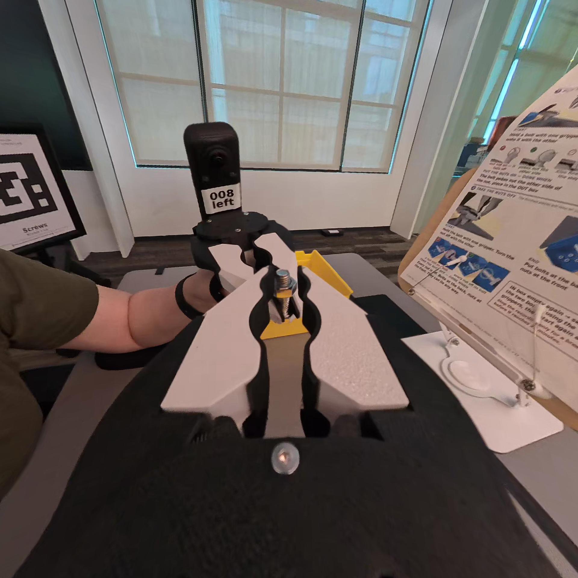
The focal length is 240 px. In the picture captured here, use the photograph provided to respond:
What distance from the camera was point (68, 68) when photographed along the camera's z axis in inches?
67.61

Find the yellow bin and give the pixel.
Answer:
(321, 271)

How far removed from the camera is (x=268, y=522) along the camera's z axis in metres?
0.042

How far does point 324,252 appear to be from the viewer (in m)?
2.742

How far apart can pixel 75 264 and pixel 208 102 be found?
1913 millimetres

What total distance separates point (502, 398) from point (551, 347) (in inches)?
7.58

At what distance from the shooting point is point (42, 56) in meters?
0.911

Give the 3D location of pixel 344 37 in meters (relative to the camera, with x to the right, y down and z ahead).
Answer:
(0.550, -2.477, 2.388)

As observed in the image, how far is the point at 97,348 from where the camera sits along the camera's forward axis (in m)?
0.390

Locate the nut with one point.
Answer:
[292, 284]

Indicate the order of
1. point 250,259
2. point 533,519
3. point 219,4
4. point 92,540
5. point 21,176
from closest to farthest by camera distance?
point 92,540, point 250,259, point 533,519, point 21,176, point 219,4

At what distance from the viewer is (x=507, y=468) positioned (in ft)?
1.062

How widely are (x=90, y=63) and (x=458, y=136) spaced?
366.5cm

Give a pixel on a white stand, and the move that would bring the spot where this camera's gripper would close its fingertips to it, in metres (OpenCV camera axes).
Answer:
(482, 415), offset (0.306, 0.213, 0.229)

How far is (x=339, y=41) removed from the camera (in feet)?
7.841

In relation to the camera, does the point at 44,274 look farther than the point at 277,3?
No

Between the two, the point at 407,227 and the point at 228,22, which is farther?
the point at 407,227

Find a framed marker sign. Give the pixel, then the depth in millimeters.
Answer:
[27, 193], 651 millimeters

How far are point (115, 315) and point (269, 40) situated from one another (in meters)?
2.979

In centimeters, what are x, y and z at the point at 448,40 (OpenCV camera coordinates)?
(164.4, -256.0, 250.1)

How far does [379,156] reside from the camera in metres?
3.093
